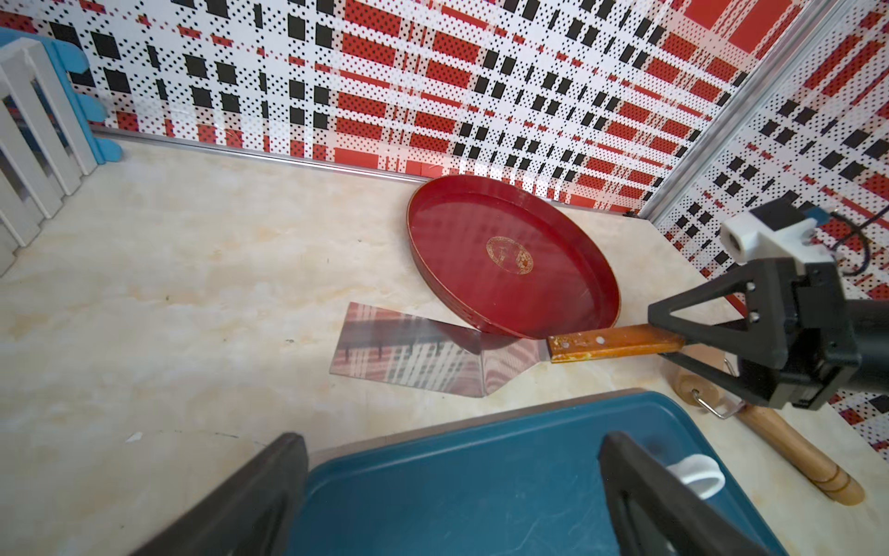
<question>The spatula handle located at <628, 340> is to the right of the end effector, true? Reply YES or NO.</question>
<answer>YES.</answer>
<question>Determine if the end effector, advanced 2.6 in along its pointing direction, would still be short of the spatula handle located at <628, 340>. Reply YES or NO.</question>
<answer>YES.</answer>
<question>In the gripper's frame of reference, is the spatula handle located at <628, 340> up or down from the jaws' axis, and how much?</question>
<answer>Down by 3.3 in.</answer>
